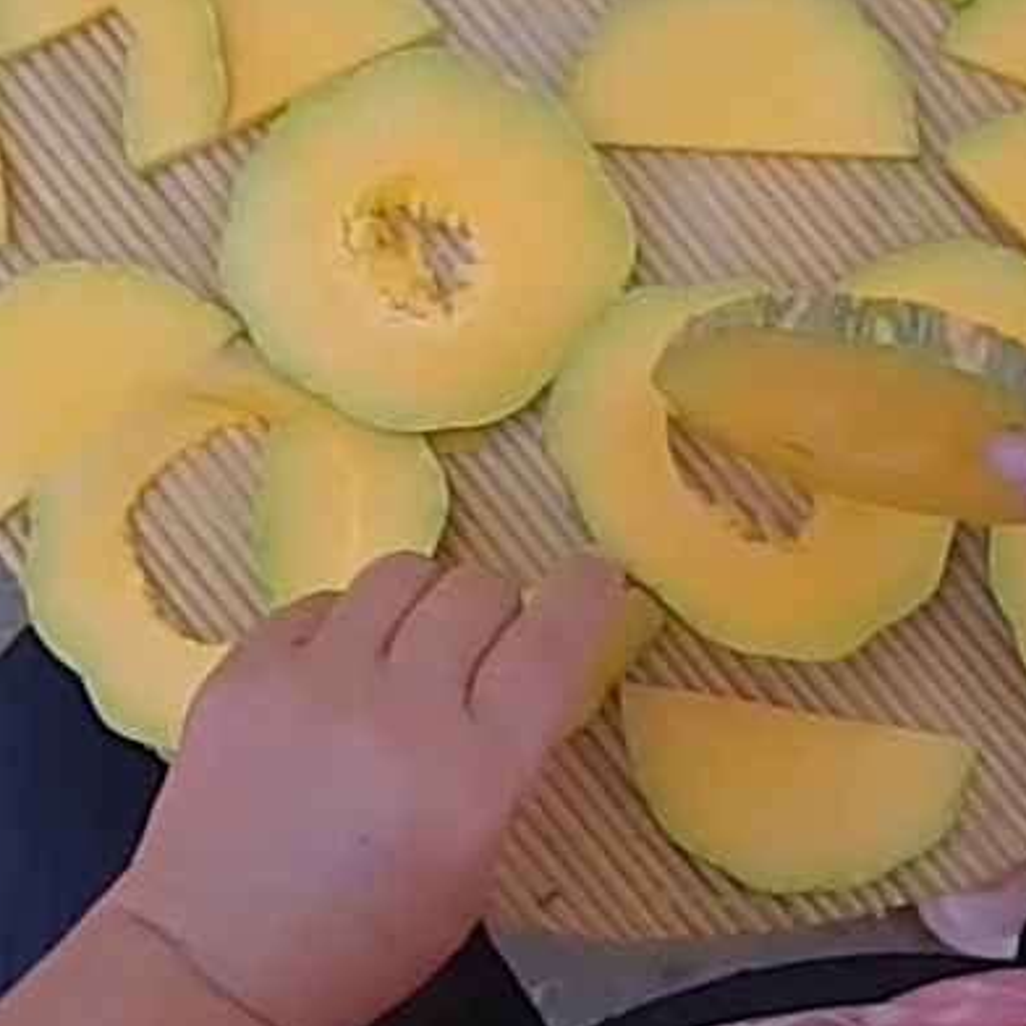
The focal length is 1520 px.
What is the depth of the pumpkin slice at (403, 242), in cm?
43.5
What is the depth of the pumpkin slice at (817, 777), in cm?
42.8
